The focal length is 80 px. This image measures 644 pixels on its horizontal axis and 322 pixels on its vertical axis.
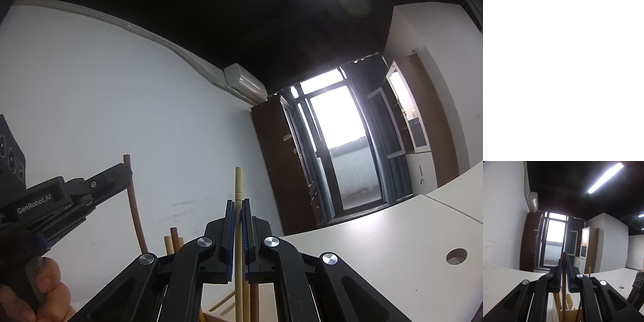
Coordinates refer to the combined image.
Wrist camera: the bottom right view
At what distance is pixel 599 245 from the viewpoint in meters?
2.231

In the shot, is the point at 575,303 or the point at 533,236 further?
the point at 533,236

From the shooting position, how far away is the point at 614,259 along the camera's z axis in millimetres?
2171

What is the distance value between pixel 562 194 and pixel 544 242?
202.1cm

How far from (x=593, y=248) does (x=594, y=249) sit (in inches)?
0.86

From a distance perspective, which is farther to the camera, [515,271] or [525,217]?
[525,217]

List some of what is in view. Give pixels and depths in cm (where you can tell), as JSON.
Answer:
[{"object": "wooden utensil holder", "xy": [569, 310]}, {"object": "dark brown wooden stick", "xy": [563, 284], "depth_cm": 11.1}, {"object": "white table", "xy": [500, 283]}]

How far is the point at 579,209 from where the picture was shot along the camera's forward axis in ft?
9.483

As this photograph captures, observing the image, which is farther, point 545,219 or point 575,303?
point 545,219

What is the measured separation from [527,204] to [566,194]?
1241 mm

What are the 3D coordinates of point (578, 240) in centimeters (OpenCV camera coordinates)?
(59.1, -4.1, 287.4)

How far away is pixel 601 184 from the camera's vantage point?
1.066 meters

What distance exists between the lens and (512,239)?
4.169 ft

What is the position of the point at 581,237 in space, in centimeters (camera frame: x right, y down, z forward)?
(65.6, -14.5, 265.6)

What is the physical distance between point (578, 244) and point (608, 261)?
50.56 inches

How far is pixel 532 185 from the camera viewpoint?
148.4 cm

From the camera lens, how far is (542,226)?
3076 mm

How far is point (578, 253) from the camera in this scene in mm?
2720
